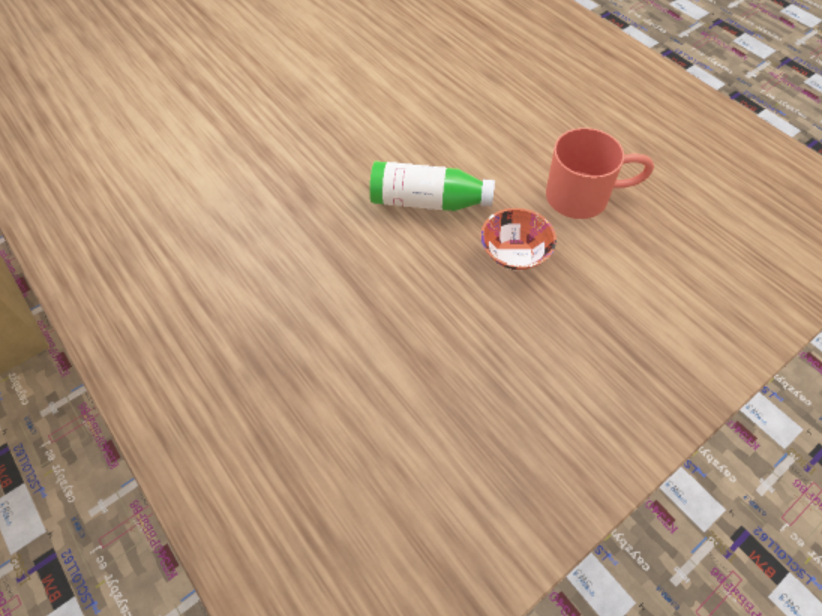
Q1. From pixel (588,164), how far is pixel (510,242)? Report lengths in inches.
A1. 5.7 inches

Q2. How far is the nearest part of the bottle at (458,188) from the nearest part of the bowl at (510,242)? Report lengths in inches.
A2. 0.8 inches

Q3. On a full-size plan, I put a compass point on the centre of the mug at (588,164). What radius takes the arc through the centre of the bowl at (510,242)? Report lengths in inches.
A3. 4.7 inches

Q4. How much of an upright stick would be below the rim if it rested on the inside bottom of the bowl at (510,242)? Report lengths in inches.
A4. 1.2 inches

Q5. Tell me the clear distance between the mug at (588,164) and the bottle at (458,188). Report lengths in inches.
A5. 2.5 inches

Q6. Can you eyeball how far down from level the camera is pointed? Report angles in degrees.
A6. 58°

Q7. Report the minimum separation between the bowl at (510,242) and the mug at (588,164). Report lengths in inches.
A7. 1.7 inches

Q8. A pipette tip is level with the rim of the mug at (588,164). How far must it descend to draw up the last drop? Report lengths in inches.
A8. 2.7 inches

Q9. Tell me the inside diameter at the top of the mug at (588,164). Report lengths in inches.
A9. 2.9 inches

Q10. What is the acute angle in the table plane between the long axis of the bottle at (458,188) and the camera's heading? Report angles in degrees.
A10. 80°

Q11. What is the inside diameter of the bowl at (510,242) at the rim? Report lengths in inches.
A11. 3.0 inches

